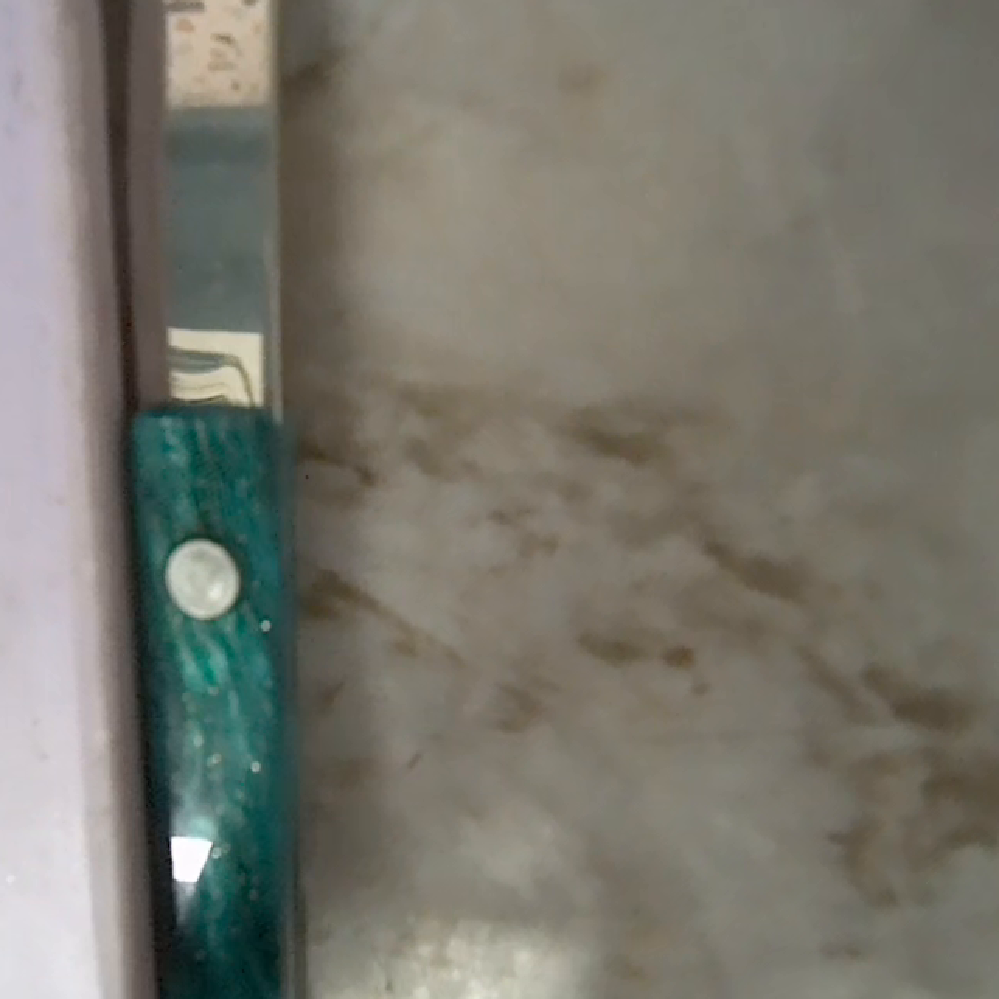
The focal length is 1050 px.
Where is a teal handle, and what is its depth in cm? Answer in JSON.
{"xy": [210, 454], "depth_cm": 8.0}
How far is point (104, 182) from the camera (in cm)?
8.3
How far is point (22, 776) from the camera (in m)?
0.101
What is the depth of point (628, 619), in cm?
8.8
